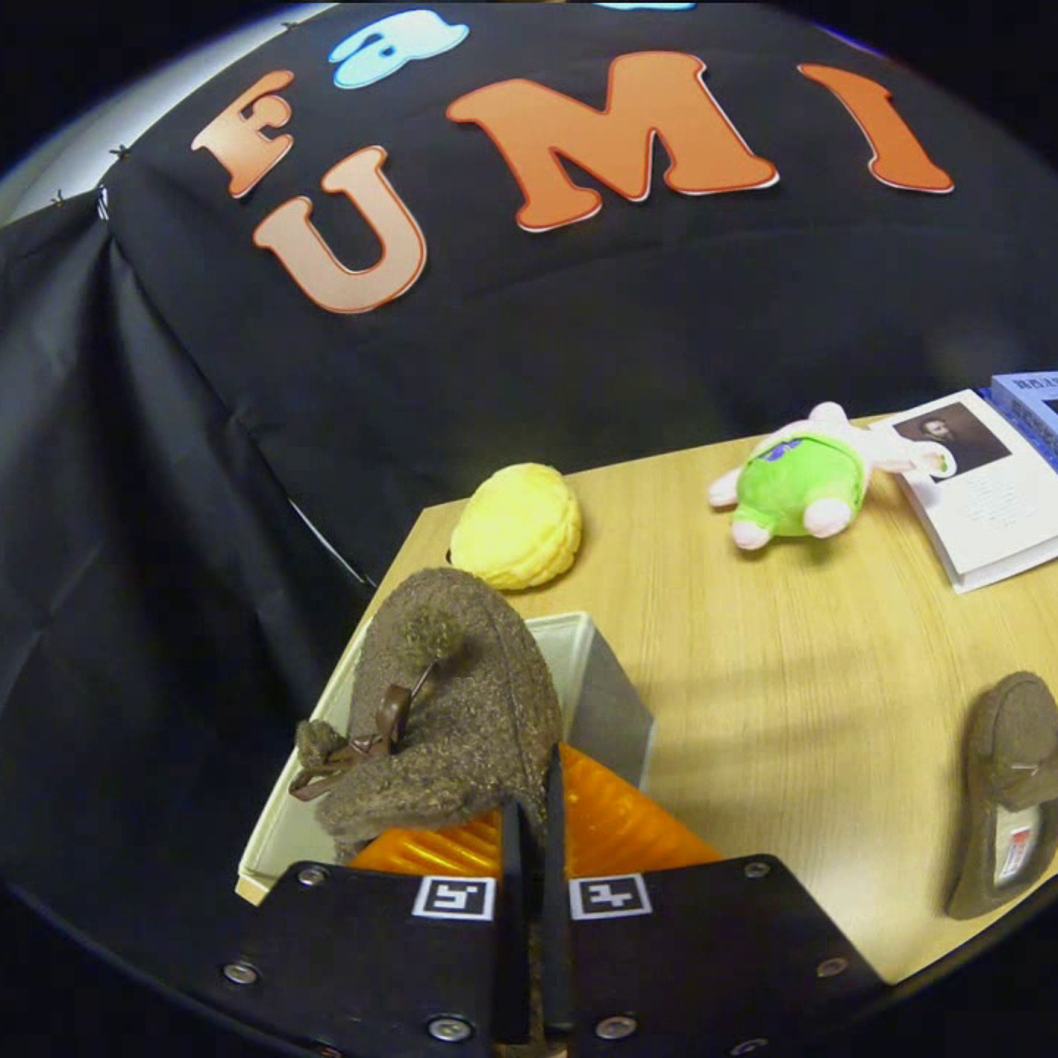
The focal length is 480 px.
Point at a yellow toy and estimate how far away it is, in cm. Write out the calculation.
Location: (517, 525)
Edges: (469, 501), (576, 554)
Apparent size = sqrt((576 - 469)^2 + (554 - 501)^2) = 119 px
Physical size: about 14.0 cm
Distance from the camera = focal length * physical size / apparent size = 480 * 14.0 / 119 = 56.5 cm
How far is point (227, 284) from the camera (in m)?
0.598
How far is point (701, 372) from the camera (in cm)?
59.0
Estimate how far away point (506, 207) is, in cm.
47.0
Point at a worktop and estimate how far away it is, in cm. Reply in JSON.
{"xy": [875, 661], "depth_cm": 31.3}
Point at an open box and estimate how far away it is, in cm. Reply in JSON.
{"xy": [595, 669], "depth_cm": 25.8}
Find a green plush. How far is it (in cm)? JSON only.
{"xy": [801, 482], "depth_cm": 36.8}
